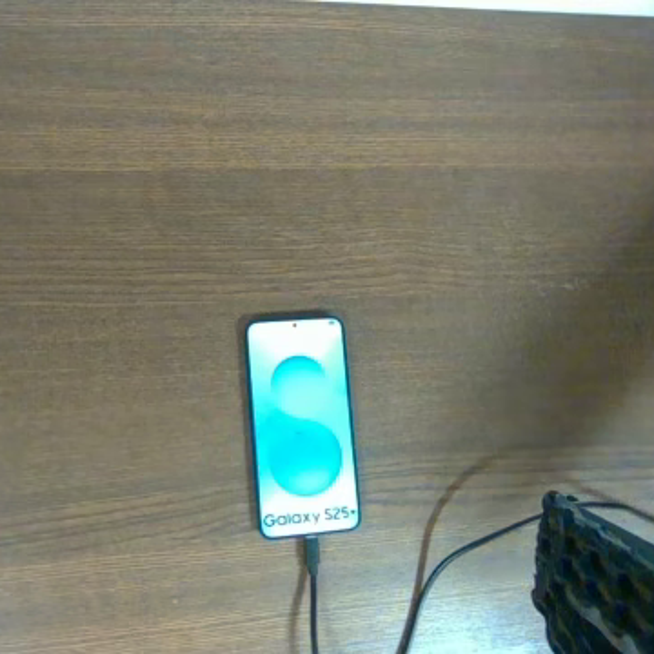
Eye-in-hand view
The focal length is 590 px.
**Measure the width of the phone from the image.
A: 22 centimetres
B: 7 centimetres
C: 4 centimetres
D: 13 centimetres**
B: 7 centimetres

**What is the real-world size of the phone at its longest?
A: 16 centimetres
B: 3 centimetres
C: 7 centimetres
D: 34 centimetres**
A: 16 centimetres

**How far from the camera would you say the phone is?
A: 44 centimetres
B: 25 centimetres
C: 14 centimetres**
A: 44 centimetres

